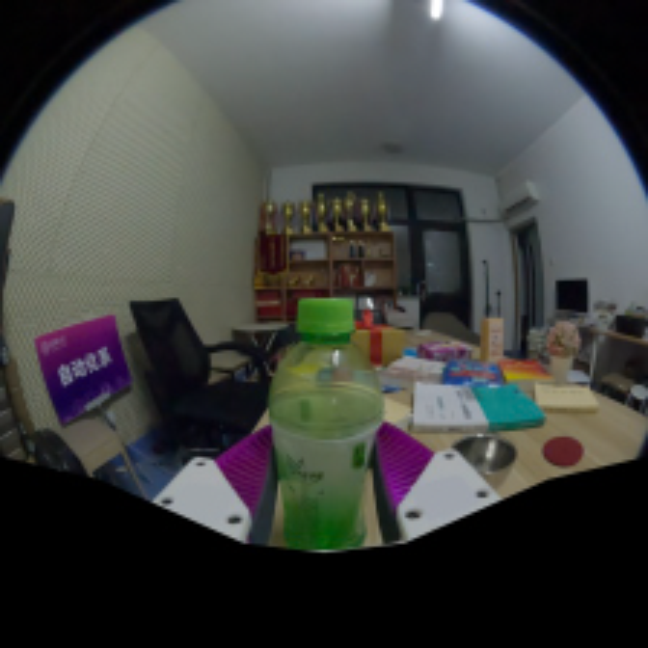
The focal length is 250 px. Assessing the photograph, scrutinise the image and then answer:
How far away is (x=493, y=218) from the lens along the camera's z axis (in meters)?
3.083

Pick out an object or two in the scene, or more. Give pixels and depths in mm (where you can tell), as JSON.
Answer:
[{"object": "desk", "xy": [536, 441]}, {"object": "small dark bowl", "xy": [487, 452], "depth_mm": 209}, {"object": "purple sign", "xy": [85, 368]}, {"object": "green bottle", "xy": [325, 420], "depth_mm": 95}, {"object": "black office chair", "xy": [180, 363], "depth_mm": 1152}, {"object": "shelf", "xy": [325, 261], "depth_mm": 3172}]

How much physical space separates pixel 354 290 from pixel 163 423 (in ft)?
8.630

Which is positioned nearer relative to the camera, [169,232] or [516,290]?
[169,232]

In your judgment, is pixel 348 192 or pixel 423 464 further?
pixel 348 192

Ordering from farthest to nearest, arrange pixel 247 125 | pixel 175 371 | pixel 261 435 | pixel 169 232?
1. pixel 247 125
2. pixel 169 232
3. pixel 175 371
4. pixel 261 435

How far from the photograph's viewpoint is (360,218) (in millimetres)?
3069

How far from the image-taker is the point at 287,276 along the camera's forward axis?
3.187m

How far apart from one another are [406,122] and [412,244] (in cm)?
173.6

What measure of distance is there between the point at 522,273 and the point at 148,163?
473.1 centimetres

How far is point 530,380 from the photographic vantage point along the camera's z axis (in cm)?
44.6

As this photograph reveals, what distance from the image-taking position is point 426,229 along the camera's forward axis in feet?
10.732

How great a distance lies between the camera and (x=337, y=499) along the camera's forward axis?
0.102m

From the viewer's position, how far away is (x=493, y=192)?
302.6 centimetres

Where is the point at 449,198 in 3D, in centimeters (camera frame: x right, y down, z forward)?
(189.6, -190.0, 317.5)

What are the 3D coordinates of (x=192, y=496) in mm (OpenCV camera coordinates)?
(-48, 63, 64)

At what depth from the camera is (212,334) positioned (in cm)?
213.2
